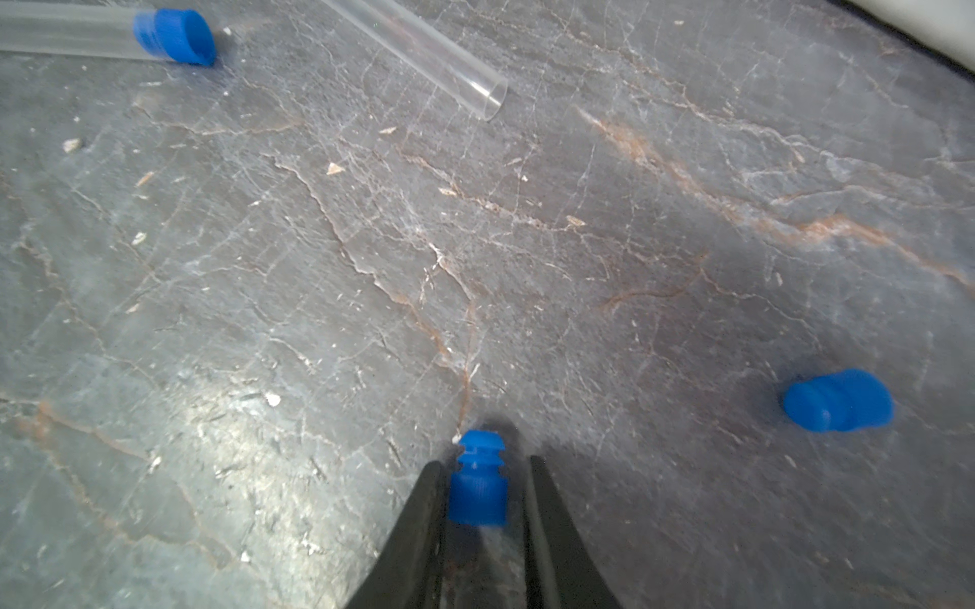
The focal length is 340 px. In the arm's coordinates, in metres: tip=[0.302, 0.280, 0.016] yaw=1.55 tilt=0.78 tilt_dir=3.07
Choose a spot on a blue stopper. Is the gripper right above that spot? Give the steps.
Blue stopper: at (479, 487)
Spot straight below the gripper: (482, 489)
Gap right in the image ≈ -0.001 m
Gap up in the image ≈ 0.001 m
Image right, in the arm's axes = (cos(yaw), sin(yaw)) = (cos(1.55), sin(1.55)) = (0.021, 1.000)
Image up, in the arm's axes = (-sin(yaw), cos(yaw)) = (-1.000, 0.021)
Move = gap right × image right + gap up × image up = -0.001 × (0.021, 1.000) + 0.001 × (-1.000, 0.021) = (-0.001, -0.001) m
New position = tip + move = (0.302, 0.280) + (-0.001, -0.001) = (0.301, 0.279) m
Length of the move = √((-0.001)² + (-0.001)²) = 0.001 m
Lined up (within 0.02 m)? 0.001 < 0.02, so yes
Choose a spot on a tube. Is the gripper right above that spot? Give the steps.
Tube: at (458, 72)
Spot straight below the gripper: (482, 489)
Gap right in the image ≈ -0.010 m
Gap up in the image ≈ 0.141 m
Image right, in the arm's axes = (cos(yaw), sin(yaw)) = (cos(1.55), sin(1.55)) = (0.021, 1.000)
Image up, in the arm's axes = (-sin(yaw), cos(yaw)) = (-1.000, 0.021)
Move = gap right × image right + gap up × image up = -0.010 × (0.021, 1.000) + 0.141 × (-1.000, 0.021) = (-0.141, -0.007) m
New position = tip + move = (0.302, 0.280) + (-0.141, -0.007) = (0.161, 0.273) m
Length of the move = √((-0.141)² + (-0.007)²) = 0.141 m
Lined up (within 0.02 m)? 0.141 ≥ 0.02, so no
